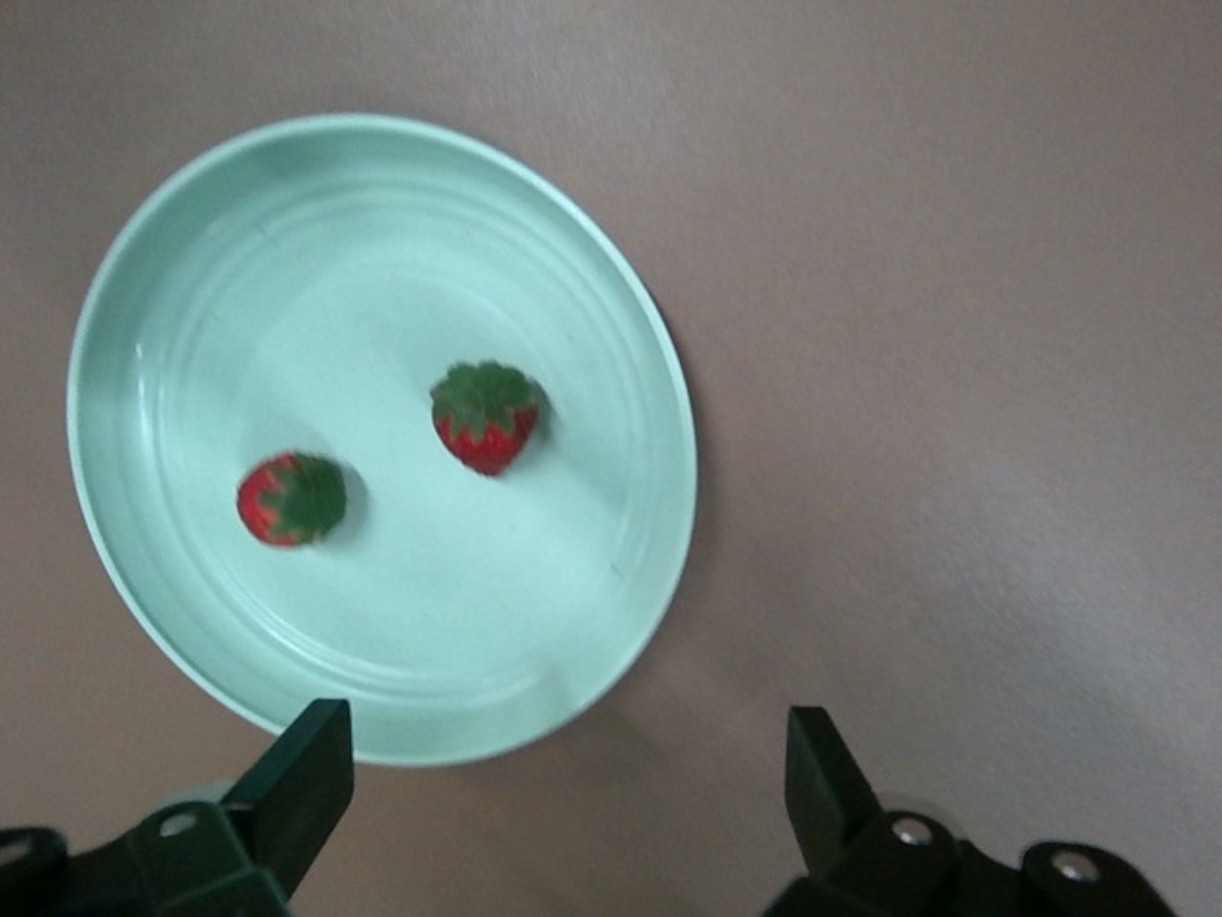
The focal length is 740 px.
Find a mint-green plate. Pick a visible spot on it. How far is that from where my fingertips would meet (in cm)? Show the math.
Where the fingertips would meet: at (570, 746), depth ≈ 16.4 cm
Mint-green plate: at (631, 323), depth ≈ 21.5 cm
Ahead = object depth - fingertip depth = 21.5 - 16.4 = 5.1 cm
Right of the fingertips ≈ 1.4 cm
Down from the fingertips ≈ -10.4 cm
Distance = sqrt(ahead^2 + right^2 + down^2) = sqrt(5.1^2 + 1.4^2 + (-10.4)^2) = 11.7 cm
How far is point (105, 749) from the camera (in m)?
0.289
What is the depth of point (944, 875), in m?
0.096
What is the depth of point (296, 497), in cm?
22.5
